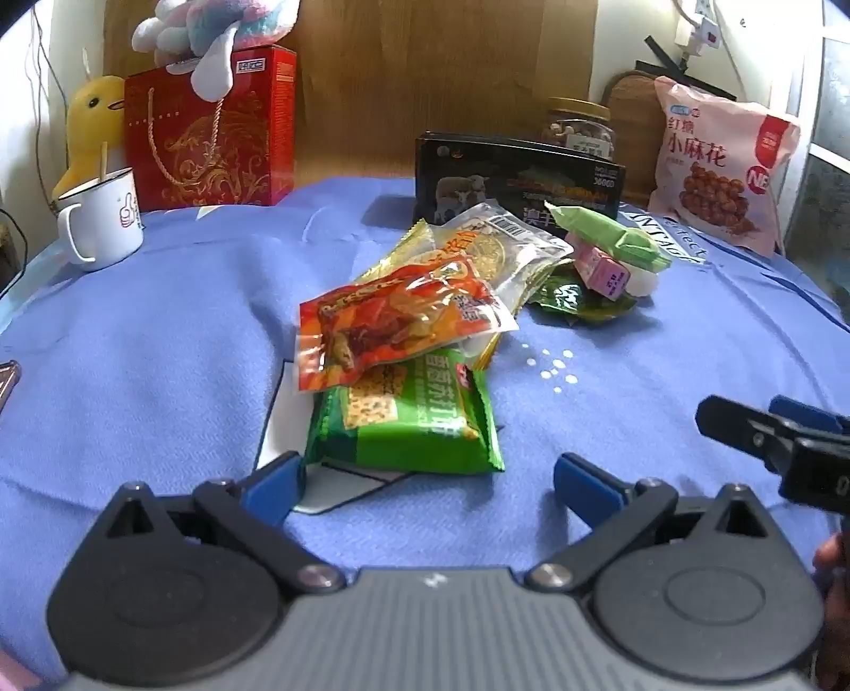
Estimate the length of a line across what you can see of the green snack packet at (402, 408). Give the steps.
Real span: about 7.1 cm
Edges: (319, 404), (491, 413)
Span in the image = sqrt((491 - 319)^2 + (413 - 404)^2) = 172 px
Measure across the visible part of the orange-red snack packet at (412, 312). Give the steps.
Real span: about 9.2 cm
Edges: (297, 351), (489, 287)
Span in the image = sqrt((489 - 297)^2 + (351 - 287)^2) = 202 px
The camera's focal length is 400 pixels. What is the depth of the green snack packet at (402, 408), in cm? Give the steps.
Distance = focal length * real span / span in the image = 400 * 7.1 / 172 = 16.5 cm
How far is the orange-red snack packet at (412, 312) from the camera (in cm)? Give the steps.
Distance = focal length * real span / span in the image = 400 * 9.2 / 202 = 18.2 cm
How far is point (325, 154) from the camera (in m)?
0.49
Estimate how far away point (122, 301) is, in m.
0.23
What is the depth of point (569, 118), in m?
0.41
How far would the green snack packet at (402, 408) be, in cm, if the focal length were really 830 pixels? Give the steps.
Distance = focal length * real span / span in the image = 830 * 7.1 / 172 = 34.3 cm
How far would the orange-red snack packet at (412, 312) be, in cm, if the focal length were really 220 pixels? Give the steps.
Distance = focal length * real span / span in the image = 220 * 9.2 / 202 = 10.0 cm
